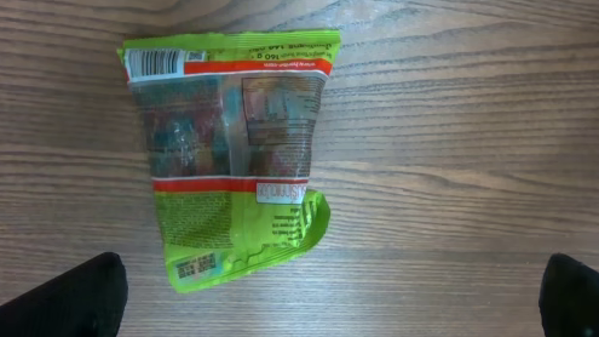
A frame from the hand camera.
Query: Could you work out how far sideways the hand must move to line up with the green packet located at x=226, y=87?
Result: left 6.2 centimetres
Query: How much reach is still needed along the approach axis to get level with the green packet?
Result: 16.2 centimetres
